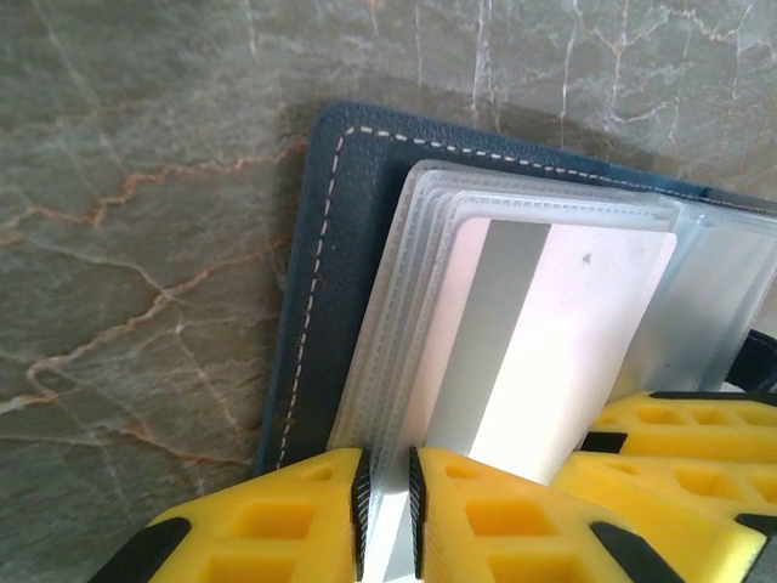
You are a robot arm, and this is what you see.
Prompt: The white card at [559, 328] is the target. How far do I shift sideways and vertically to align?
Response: Right 3.4 centimeters and up 2.4 centimeters.

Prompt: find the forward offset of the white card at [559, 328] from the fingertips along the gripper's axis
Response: ~1.4 centimeters.

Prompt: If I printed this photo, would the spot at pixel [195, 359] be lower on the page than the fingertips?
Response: No.

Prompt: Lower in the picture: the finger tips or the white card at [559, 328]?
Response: The finger tips.

